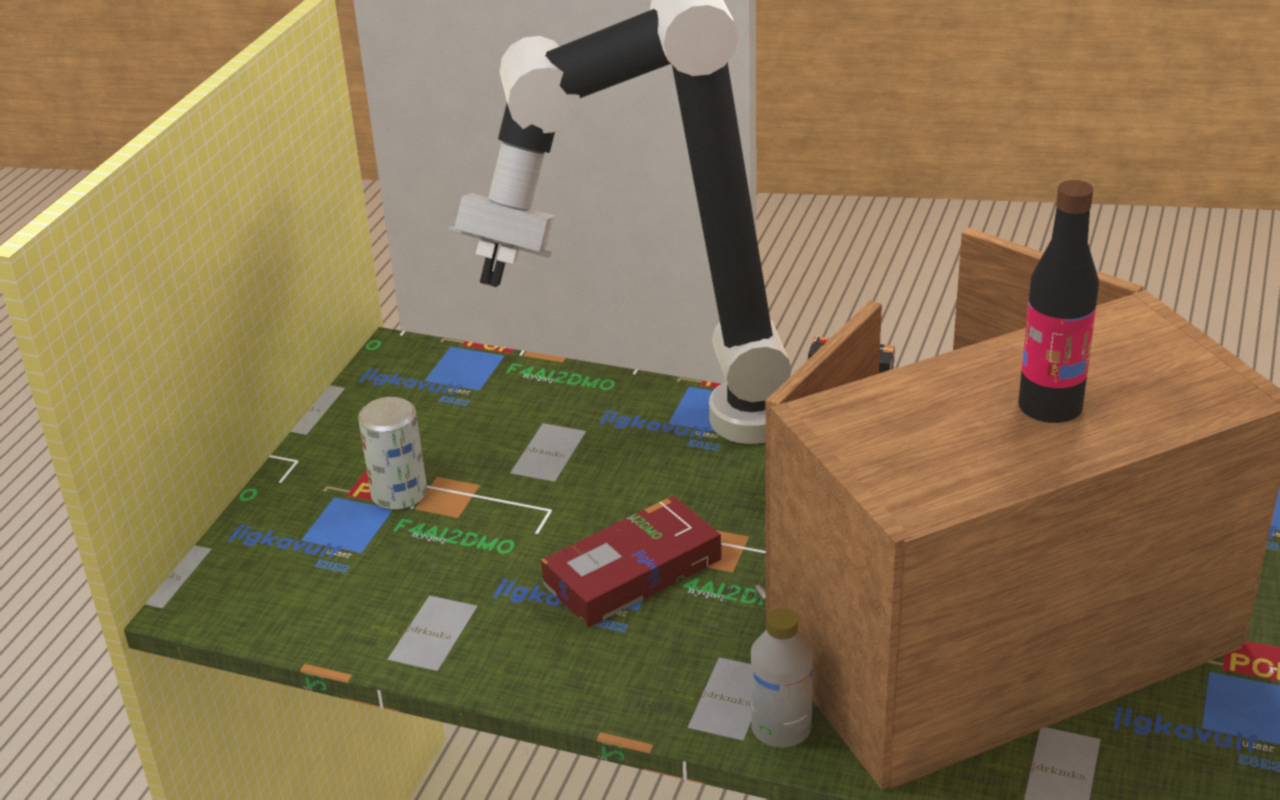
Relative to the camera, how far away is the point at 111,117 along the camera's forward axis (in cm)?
445.7

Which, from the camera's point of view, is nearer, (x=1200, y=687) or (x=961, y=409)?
(x=961, y=409)

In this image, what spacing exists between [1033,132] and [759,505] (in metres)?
2.344

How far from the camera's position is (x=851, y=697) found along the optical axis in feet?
5.537

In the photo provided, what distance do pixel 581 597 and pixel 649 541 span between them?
11.4 cm

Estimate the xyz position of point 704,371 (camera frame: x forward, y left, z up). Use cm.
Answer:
(337.6, -12.4, 5.5)

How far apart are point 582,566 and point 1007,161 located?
2.560m

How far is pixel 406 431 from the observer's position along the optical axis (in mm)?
2003

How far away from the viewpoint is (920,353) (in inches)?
146.41

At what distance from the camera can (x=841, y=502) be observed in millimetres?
1583

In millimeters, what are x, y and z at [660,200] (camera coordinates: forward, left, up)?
(3189, -37, 362)

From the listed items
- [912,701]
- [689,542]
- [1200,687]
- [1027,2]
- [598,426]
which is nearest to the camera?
[912,701]

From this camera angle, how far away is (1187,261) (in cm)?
397.5

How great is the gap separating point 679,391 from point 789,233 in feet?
6.483

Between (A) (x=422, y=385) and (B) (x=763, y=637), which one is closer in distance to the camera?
(B) (x=763, y=637)

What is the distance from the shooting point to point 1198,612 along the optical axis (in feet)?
5.744

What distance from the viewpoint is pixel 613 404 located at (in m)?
2.218
